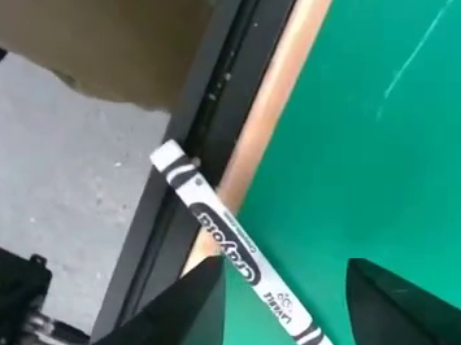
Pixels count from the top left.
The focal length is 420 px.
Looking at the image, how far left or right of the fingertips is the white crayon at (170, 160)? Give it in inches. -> 1.3 inches left.
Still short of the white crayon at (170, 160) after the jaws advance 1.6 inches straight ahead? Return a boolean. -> False
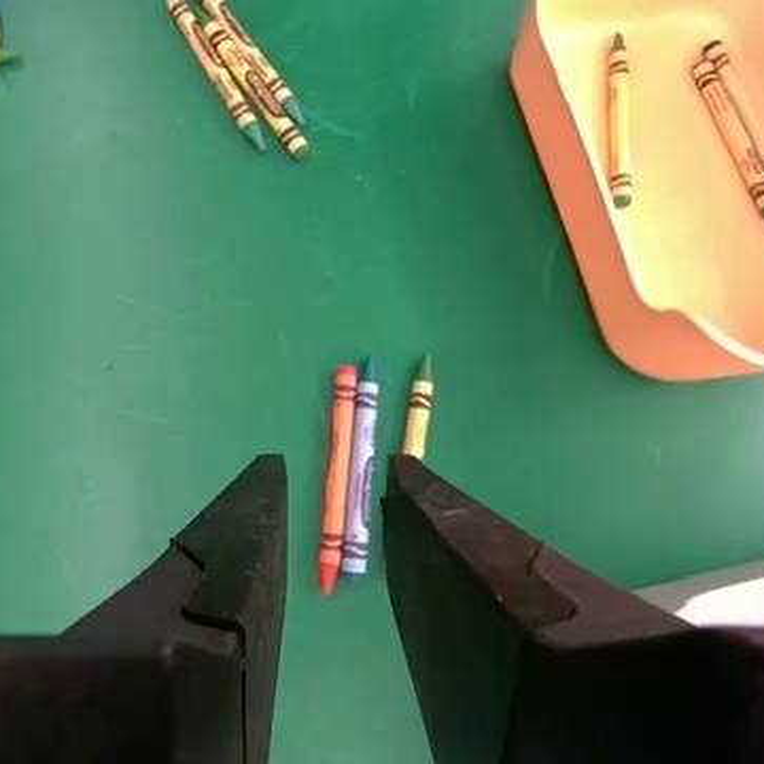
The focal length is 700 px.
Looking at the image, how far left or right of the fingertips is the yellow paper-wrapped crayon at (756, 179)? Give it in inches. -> 8.3 inches right.
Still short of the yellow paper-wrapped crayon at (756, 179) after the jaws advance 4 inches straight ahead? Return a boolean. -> True
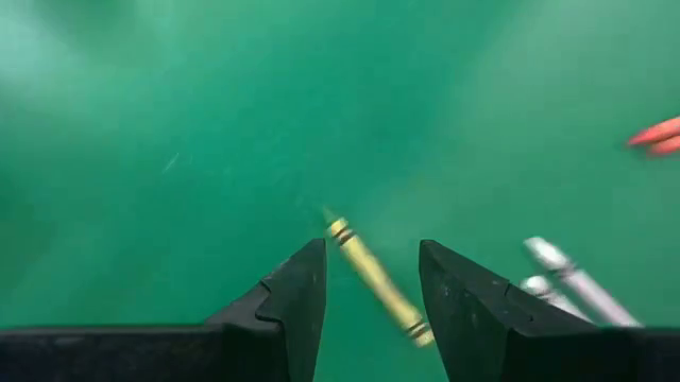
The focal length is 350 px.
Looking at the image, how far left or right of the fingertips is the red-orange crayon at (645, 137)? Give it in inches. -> 7.0 inches right.
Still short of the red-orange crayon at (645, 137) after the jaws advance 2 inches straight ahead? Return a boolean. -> True
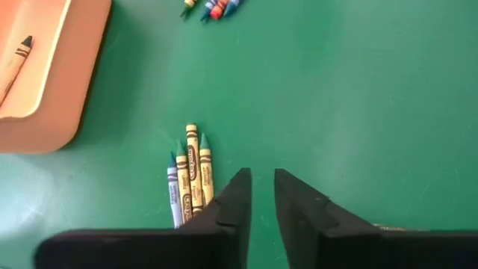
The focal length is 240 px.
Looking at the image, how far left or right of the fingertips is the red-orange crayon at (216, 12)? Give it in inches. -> 1.3 inches left.
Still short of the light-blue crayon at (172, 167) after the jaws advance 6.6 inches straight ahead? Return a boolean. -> False
